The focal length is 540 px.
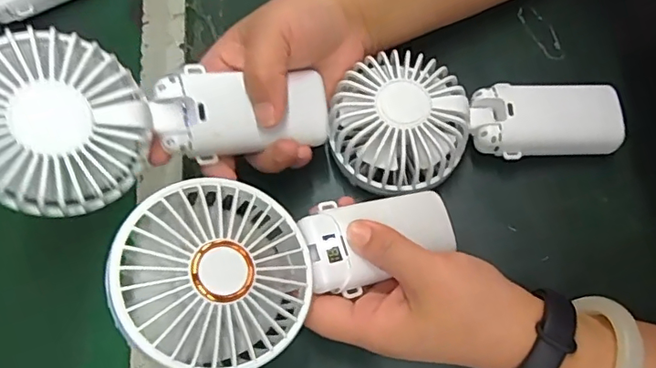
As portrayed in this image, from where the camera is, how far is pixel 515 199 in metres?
0.349

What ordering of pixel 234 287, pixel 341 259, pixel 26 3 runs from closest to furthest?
pixel 234 287, pixel 341 259, pixel 26 3

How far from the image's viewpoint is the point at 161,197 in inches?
9.64

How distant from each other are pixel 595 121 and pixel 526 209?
0.070m

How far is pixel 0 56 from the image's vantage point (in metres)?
0.262

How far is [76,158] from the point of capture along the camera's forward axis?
0.867 ft

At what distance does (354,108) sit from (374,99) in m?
0.013

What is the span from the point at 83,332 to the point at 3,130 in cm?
14.7

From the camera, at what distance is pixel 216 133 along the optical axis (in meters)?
0.297

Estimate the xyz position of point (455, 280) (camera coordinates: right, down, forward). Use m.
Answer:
(0.062, 0.047, 0.255)

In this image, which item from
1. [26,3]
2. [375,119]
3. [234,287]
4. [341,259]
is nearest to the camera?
[234,287]

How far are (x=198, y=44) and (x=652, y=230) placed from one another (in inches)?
13.15

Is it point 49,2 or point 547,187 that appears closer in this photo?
point 547,187

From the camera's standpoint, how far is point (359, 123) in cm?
32.4

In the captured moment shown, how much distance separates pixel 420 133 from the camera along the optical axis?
32.2 cm

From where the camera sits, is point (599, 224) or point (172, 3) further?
point (172, 3)

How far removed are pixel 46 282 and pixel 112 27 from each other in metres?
0.221

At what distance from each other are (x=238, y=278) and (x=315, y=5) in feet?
0.543

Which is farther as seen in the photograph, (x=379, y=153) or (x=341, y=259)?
(x=379, y=153)

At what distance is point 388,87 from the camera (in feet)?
1.076

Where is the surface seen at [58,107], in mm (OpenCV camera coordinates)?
(-122, -34, 262)

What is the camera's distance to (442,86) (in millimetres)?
331

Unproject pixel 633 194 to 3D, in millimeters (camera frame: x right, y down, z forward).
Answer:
(203, 7, 344)
